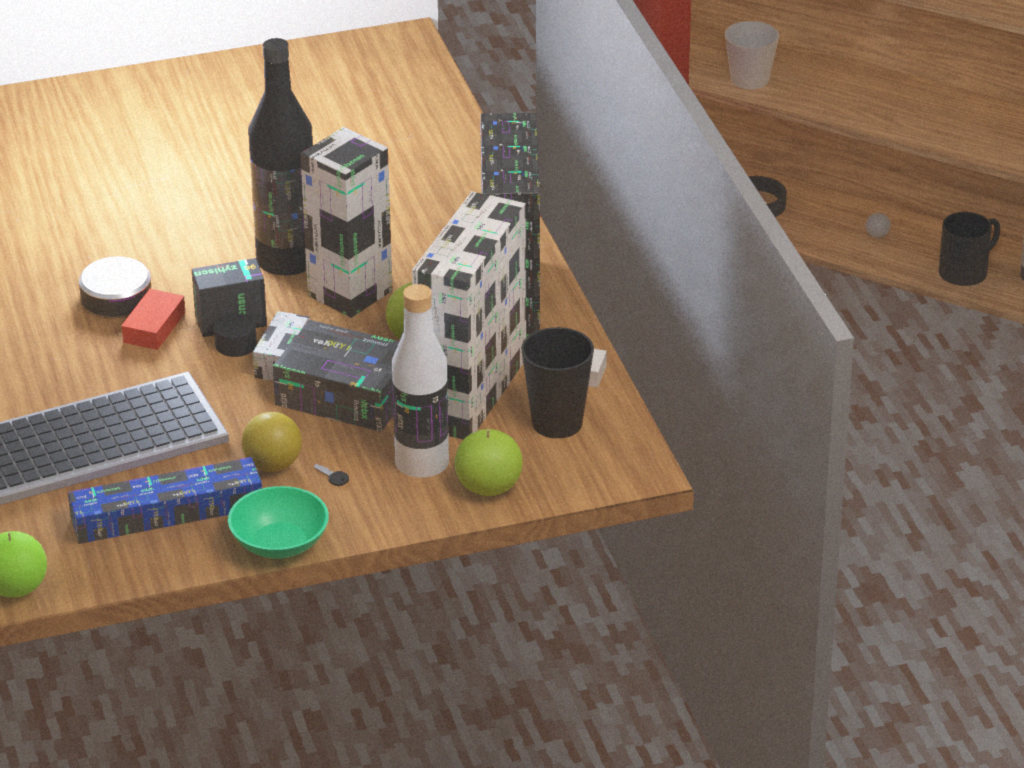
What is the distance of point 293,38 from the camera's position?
4.463 meters

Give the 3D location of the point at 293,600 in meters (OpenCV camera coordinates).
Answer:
(-0.304, 0.301, 4.638)

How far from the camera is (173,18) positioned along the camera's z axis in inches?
172.88

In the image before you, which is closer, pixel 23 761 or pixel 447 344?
pixel 447 344

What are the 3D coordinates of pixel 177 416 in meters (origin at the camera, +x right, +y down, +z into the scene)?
(-0.378, 0.037, 3.770)

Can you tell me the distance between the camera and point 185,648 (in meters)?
4.558

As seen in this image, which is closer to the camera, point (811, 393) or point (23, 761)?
point (811, 393)

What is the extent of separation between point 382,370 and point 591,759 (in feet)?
2.728

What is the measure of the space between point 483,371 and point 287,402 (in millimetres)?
234

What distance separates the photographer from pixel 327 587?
4660 mm

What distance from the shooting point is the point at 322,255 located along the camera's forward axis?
3928 mm

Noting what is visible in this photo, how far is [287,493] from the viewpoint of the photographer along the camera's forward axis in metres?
3.639

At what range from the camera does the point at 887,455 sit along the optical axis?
489.2 cm

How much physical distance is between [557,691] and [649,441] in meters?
0.813

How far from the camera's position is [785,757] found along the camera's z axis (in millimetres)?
4070

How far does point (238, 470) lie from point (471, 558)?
108.9 cm
